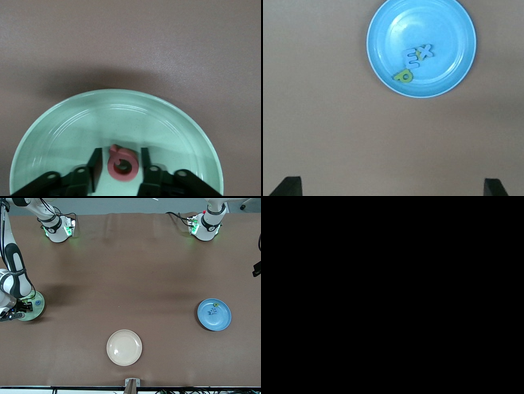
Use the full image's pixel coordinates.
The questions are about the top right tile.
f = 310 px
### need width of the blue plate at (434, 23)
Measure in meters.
0.201 m.

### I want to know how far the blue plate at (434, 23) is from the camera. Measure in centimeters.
57.6 cm.

